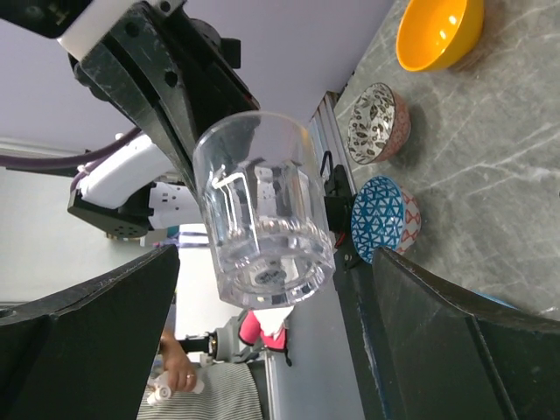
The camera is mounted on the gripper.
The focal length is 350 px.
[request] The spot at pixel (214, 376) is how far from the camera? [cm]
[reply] 112.2cm
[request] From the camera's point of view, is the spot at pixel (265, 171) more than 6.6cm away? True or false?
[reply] True
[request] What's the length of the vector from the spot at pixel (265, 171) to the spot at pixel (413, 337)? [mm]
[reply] 80mm
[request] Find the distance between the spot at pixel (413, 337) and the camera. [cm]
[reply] 9.9cm
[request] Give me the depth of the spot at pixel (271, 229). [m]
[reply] 0.126m
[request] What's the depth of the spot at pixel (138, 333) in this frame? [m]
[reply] 0.107m
